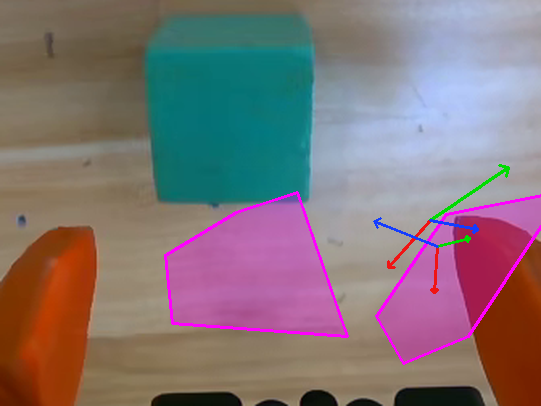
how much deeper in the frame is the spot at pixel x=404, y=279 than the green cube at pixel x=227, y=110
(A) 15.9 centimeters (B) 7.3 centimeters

B

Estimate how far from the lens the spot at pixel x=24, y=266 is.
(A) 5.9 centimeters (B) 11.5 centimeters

B

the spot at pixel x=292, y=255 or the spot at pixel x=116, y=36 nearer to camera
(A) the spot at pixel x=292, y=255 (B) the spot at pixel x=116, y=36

B

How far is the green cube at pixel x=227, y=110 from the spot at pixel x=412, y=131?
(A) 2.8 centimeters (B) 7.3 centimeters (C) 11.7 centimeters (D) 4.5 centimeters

B

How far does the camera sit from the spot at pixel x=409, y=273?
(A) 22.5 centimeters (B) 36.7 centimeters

A

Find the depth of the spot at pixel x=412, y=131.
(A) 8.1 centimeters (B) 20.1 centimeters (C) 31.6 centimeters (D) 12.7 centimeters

B

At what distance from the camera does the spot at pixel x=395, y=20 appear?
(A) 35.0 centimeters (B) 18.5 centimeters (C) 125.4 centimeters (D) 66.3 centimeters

B

